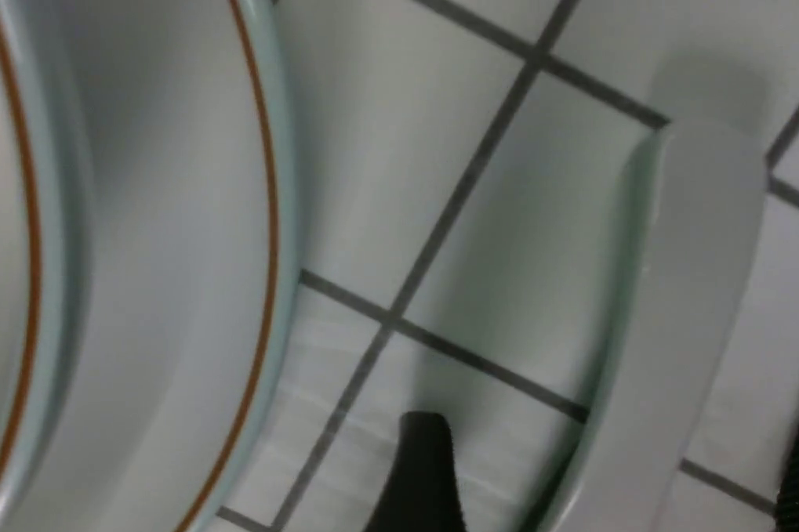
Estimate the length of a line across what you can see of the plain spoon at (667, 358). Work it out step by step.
Physical size ≈ 1.7 cm
Edges: (612, 340), (715, 374)
Size in the image = √((715 - 612)² + (374 - 340)²) = 108 px
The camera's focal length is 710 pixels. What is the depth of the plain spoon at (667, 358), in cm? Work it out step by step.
Depth = focal length × physical size / size in the image = 710 × 1.7 / 108 = 11.2 cm
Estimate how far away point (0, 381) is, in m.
0.108
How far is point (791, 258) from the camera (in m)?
0.106
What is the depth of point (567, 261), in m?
0.107
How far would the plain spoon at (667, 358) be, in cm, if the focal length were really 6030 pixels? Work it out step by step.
Depth = focal length × physical size / size in the image = 6030 × 1.7 / 108 = 94.9 cm
